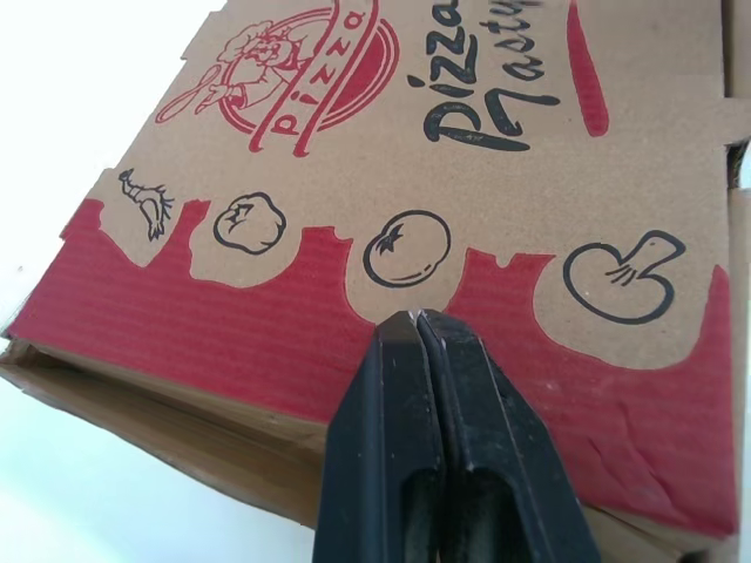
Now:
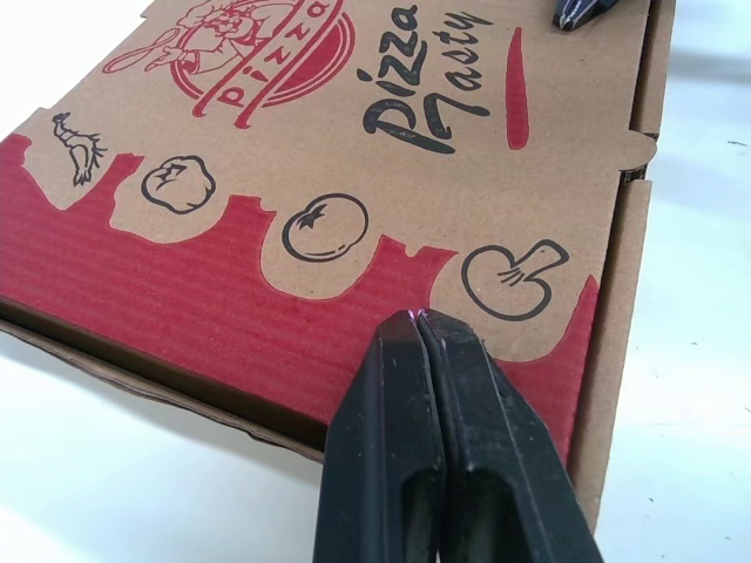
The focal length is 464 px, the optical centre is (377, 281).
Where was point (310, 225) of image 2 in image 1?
[390, 249]
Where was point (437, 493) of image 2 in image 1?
on the gripper
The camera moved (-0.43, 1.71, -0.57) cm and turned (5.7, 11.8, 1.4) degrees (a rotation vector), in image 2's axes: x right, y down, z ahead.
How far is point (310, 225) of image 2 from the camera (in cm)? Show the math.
Match in image 1: (390, 249)
Lens distortion: small
Corrected for the turn = (390, 249) rotated by (-5.7, -11.8, -1.4) degrees = (293, 296)
Shift in y = 296 − 225 = 71 px
Pixels from centre = 296 − 281 = 15 px
Depth = (focal length × move down − pixels from centre × move ahead) / shift = (464 × 1.71 − 15 × (-0.57)) / 71 = (793.44 − (-8.55)) / 71 = 801.99 / 71 = 11.3 cm
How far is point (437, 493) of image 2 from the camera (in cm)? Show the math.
Match in image 1: it moves with the camera, so can't triangulate
Estimated depth ≈ 5.9 cm
